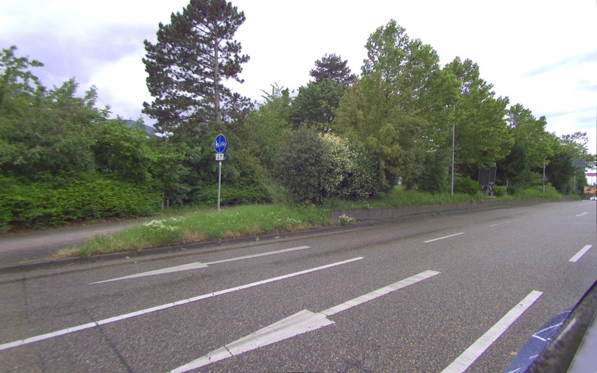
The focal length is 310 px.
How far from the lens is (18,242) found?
7.67 meters

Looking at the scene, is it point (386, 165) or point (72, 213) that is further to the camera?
point (386, 165)

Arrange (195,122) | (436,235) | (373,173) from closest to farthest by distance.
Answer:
(436,235)
(373,173)
(195,122)

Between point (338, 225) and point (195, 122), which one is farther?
point (195, 122)

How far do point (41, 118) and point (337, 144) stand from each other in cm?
1185

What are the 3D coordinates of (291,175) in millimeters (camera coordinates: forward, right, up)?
(13058, -144, 319)

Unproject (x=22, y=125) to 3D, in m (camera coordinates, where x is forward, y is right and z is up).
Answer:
(10.26, -9.05, 1.84)

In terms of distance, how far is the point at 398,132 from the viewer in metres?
14.5

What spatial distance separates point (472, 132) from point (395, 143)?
1282 cm

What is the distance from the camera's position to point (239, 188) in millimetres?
19594

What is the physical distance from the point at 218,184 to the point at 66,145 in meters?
9.16

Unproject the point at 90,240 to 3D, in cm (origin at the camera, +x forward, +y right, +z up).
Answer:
(678, -447, -122)

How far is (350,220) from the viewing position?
40.2ft

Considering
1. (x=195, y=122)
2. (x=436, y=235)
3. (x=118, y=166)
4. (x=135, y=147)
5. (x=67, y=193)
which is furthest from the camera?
(x=195, y=122)

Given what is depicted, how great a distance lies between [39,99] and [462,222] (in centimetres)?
2040

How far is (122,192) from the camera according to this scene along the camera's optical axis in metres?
12.5

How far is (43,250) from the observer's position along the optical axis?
6715 millimetres

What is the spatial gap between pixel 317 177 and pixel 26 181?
32.5 feet

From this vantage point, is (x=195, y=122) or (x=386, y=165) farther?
(x=195, y=122)

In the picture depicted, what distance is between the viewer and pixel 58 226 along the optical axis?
34.6ft

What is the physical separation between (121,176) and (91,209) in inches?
75.0

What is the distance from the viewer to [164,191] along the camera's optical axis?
1654 cm

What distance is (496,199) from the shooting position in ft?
84.3
